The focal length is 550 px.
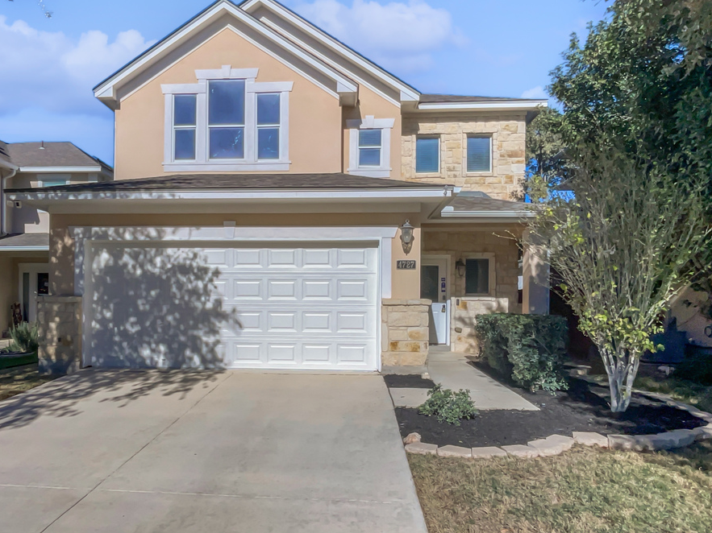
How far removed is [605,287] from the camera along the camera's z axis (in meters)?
7.00

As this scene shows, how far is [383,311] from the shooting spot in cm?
958

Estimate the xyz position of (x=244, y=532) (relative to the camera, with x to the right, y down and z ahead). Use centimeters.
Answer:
(-78, 185, 374)

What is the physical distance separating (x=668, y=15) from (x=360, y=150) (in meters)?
6.57

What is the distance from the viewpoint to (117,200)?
9159mm

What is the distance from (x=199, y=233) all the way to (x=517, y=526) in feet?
23.7

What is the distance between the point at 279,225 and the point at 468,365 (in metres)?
4.65

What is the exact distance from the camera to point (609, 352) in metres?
7.19

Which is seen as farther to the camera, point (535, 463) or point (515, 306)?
point (515, 306)

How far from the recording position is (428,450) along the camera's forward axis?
218 inches

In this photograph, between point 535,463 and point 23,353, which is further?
point 23,353

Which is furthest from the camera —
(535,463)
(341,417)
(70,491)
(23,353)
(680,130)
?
(23,353)

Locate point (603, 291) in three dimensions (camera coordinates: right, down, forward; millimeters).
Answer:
(3013, 303, 7028)

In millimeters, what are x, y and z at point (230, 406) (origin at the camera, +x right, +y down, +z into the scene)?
(-1674, 1853, 7118)

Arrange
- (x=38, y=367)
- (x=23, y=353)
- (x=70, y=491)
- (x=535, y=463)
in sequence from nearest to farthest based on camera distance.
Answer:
(x=70, y=491), (x=535, y=463), (x=38, y=367), (x=23, y=353)

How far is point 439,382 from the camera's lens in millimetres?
9003

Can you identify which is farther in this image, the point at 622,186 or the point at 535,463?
the point at 622,186

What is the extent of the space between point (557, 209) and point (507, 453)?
3.56 metres

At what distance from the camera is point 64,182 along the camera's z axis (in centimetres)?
1636

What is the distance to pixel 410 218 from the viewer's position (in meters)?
9.98

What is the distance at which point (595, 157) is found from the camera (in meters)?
8.79

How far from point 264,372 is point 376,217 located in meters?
3.36

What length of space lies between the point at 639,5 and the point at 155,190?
7.83 metres
